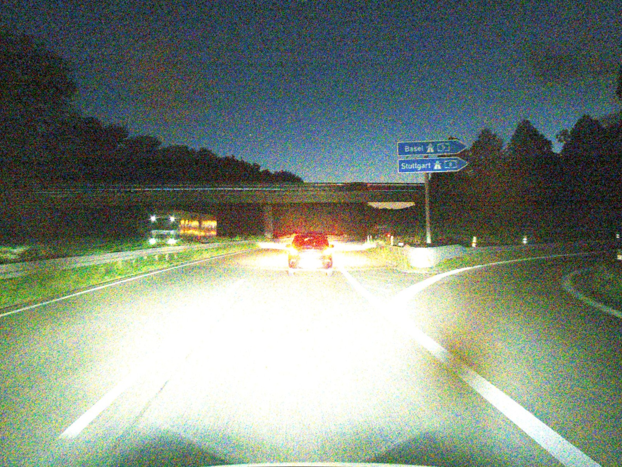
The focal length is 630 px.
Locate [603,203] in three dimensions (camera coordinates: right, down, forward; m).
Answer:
(28.26, -2.73, 61.33)

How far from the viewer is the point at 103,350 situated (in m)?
7.91

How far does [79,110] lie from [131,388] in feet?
174

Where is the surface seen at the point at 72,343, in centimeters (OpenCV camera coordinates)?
(-320, 141, 833)

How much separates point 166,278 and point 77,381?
45.2ft

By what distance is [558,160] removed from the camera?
75.2m

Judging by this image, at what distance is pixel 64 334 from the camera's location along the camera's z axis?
9.04m

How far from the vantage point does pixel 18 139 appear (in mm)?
39491

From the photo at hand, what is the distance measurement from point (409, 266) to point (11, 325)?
19.2 meters

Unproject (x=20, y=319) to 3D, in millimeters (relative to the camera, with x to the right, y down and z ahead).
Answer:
(-4931, 1391, 10534)

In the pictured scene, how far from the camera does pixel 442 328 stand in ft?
33.7

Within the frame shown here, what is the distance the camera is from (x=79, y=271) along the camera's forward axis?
59.4 feet

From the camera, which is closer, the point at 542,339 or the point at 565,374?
the point at 565,374

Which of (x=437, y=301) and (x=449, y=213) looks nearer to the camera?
(x=437, y=301)

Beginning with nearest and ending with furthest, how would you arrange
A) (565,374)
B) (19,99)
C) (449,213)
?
(565,374) < (19,99) < (449,213)

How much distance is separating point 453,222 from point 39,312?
46080 millimetres

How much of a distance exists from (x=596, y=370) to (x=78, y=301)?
33.2 ft

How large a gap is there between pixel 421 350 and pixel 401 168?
26165 mm

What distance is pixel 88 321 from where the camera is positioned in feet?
33.9

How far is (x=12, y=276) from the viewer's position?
13.8 meters

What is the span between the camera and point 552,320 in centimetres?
1173

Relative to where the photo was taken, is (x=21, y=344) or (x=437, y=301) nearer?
(x=21, y=344)

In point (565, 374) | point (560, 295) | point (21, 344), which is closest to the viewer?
point (565, 374)
